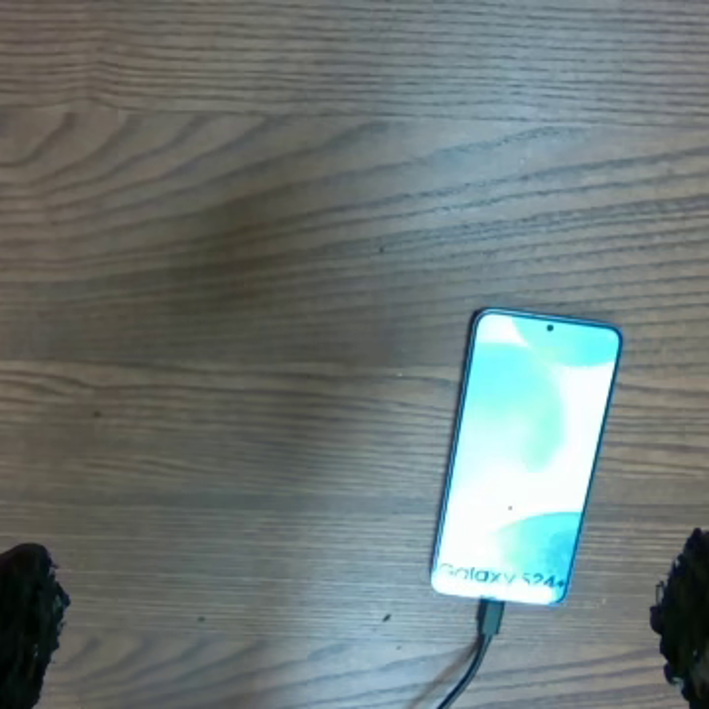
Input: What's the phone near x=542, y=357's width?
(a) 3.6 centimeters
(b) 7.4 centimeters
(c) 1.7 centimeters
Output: b
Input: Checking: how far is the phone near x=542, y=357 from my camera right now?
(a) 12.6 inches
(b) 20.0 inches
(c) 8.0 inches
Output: a
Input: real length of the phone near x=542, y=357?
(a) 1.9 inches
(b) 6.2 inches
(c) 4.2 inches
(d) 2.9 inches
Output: b
